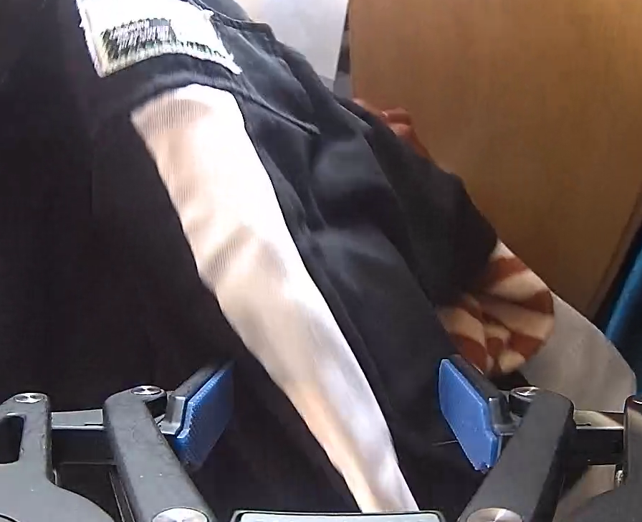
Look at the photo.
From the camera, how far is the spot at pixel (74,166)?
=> 174mm.
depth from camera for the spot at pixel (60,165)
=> 174mm.
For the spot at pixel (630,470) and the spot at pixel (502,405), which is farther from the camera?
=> The spot at pixel (502,405).
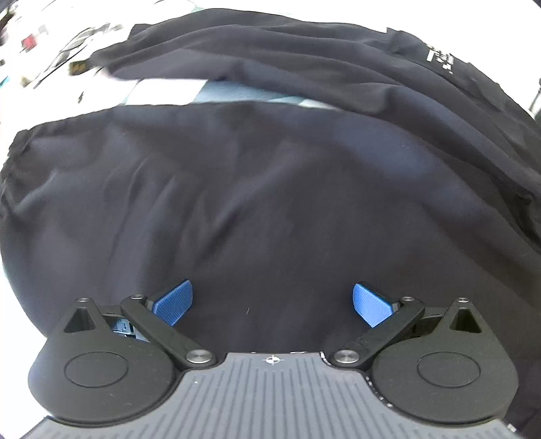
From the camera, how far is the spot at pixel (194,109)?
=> 204mm.
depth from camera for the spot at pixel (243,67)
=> 227mm.
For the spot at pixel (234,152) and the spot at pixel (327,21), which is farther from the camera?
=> The spot at pixel (327,21).
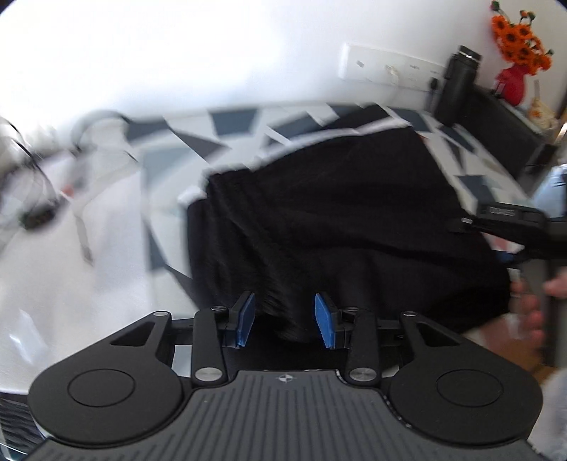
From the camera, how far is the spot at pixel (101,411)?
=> 38mm.
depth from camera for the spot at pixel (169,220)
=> 314mm.
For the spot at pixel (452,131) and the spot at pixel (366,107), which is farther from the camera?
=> The spot at pixel (452,131).
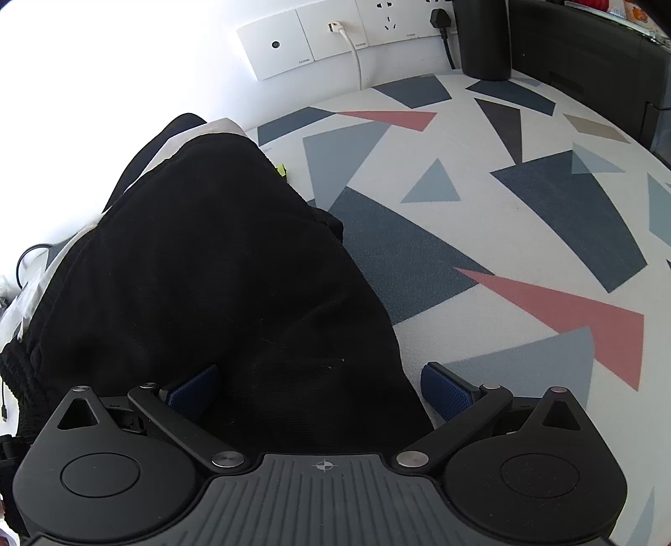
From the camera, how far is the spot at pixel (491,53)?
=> 307mm.
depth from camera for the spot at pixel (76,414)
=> 67mm.
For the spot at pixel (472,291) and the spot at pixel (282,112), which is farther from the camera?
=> The spot at pixel (282,112).
